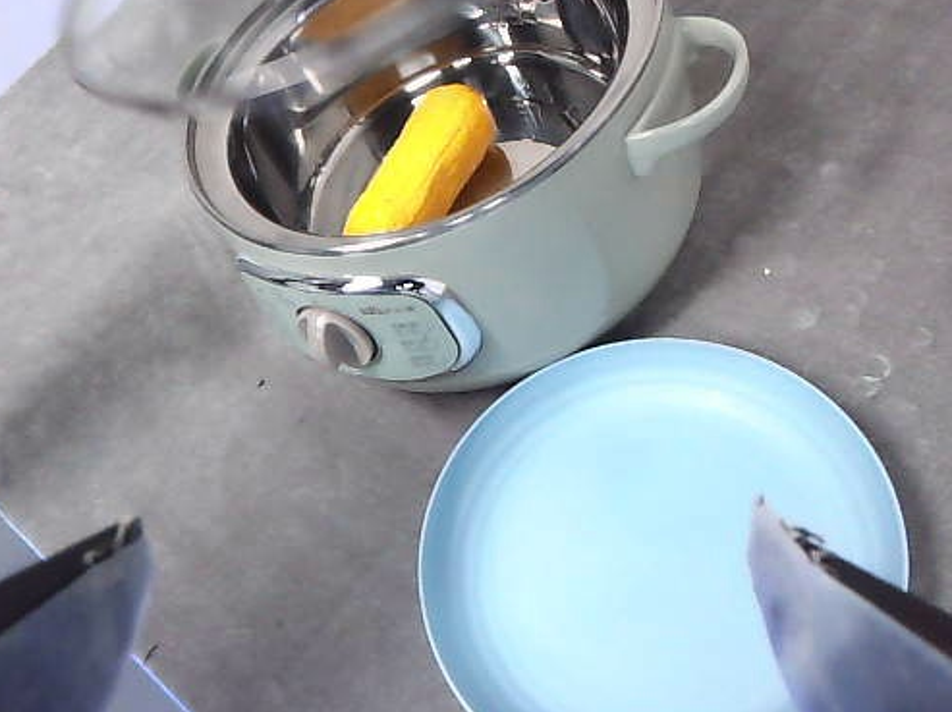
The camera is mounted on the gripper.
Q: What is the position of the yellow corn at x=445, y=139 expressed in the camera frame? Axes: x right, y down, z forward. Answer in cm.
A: -0.7, -12.0, 44.5
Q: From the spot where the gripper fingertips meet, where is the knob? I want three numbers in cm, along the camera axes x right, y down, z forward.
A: -5.5, -4.0, 26.3
